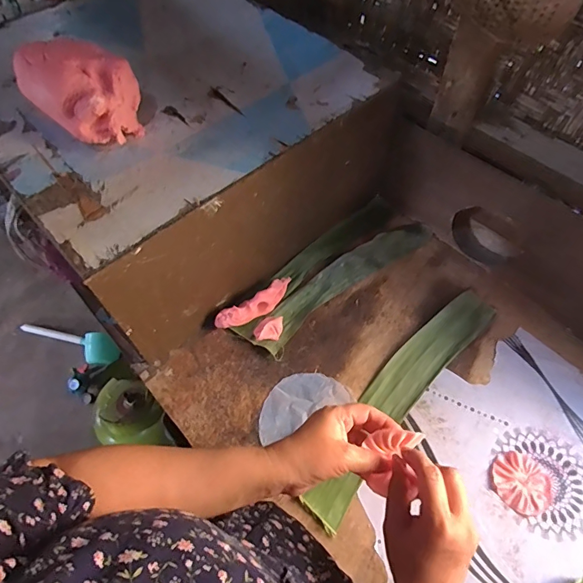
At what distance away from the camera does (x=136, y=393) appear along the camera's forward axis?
3.753 feet

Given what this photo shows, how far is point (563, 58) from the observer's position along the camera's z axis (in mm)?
630

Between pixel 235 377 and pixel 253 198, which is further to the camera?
pixel 235 377

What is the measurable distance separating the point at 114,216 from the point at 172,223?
71 millimetres

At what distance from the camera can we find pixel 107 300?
47.3cm

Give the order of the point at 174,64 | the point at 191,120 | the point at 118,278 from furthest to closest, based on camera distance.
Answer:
the point at 174,64
the point at 191,120
the point at 118,278

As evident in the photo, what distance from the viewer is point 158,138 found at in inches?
22.01

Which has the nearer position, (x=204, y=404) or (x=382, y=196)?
(x=204, y=404)

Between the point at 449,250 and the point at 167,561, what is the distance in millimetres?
657

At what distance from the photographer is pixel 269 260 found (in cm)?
68.4

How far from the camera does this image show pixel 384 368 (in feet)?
2.058

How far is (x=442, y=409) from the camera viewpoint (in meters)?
0.597

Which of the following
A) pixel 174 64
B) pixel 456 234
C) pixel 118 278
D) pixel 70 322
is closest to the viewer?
pixel 118 278

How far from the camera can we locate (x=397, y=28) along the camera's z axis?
80.2 centimetres

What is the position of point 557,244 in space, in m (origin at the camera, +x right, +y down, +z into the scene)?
(0.392, -0.070, 0.612)

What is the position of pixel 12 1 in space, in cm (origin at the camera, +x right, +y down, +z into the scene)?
(-75.7, -78.8, 112.7)

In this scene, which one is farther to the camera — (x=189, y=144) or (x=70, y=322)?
(x=70, y=322)

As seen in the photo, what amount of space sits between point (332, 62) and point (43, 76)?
405 mm

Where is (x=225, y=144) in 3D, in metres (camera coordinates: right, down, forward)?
(-0.087, -0.195, 0.550)

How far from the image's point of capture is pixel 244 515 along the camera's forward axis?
39.0 cm

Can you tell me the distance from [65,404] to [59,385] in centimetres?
6.8

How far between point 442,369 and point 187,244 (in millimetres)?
415

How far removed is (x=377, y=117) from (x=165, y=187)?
0.339 metres
